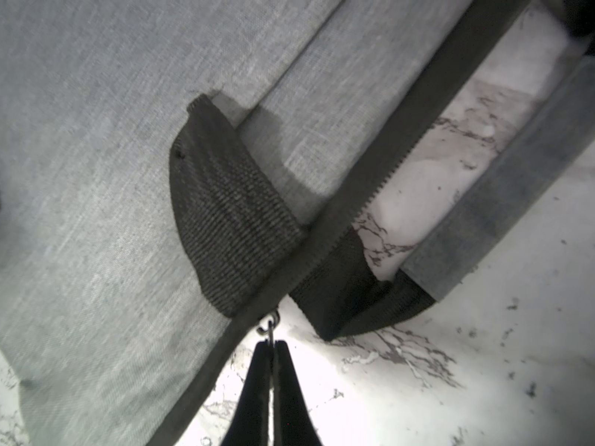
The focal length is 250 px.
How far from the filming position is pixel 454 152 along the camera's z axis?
0.360ft

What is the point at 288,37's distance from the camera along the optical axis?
3.63 inches

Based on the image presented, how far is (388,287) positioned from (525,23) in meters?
0.113

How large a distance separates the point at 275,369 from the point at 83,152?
0.118 meters

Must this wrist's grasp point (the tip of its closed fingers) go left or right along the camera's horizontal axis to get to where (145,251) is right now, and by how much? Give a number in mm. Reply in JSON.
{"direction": "left", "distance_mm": 56}

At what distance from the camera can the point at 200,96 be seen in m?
0.093

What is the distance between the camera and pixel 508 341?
10.8 cm

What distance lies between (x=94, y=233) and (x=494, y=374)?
0.585ft

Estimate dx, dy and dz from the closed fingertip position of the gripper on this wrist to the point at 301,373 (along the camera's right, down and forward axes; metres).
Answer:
(0.010, 0.019, 0.028)

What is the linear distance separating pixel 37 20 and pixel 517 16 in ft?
0.669

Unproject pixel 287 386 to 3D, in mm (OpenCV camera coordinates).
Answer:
(-3, 43, 71)

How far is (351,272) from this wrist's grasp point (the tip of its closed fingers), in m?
0.049

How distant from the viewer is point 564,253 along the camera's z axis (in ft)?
0.348

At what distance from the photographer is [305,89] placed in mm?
94

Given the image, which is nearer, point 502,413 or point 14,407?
point 502,413

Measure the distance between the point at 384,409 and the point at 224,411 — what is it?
77mm

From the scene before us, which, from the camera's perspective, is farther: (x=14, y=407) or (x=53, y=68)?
(x=14, y=407)

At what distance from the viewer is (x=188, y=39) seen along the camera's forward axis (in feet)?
0.317

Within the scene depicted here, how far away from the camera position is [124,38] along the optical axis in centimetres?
10.0

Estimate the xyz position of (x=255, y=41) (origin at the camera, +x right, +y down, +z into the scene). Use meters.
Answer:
(-0.016, -0.064, 0.094)

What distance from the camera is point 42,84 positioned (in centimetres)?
10.9

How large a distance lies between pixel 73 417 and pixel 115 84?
15.2cm

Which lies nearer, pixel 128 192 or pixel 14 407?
pixel 128 192

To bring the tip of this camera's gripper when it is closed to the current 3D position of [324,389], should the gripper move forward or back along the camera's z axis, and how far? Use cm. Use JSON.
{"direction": "forward", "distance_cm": 2.5}

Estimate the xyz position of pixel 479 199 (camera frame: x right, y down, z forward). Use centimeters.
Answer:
(7.4, -0.9, 11.0)
